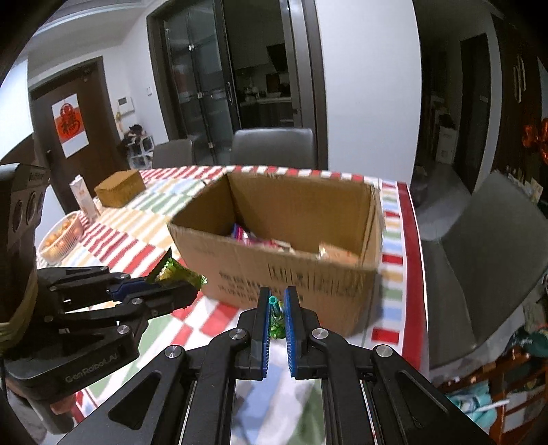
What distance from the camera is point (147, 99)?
1541mm

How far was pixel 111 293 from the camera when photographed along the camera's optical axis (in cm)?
11.0

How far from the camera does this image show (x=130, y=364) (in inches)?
8.88

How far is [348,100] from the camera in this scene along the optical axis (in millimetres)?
1030

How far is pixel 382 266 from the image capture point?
32.8 cm

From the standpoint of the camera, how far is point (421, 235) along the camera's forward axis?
136.1 cm

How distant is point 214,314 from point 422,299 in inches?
12.92

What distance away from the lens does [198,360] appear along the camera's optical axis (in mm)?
65

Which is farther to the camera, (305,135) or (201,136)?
(201,136)

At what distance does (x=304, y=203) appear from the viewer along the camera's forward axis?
30.7cm

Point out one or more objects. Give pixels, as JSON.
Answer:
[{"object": "cardboard box", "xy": [295, 246]}]

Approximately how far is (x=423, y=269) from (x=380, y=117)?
1112mm

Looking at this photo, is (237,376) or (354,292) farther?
(354,292)

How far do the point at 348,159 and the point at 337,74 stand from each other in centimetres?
57.9

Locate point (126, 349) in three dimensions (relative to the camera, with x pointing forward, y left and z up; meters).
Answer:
(0.070, 0.072, -0.054)

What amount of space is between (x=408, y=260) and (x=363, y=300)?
0.711ft

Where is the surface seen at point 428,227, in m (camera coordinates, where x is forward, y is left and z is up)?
(1.409, -1.241, 0.066)

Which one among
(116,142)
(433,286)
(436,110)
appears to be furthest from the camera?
(436,110)
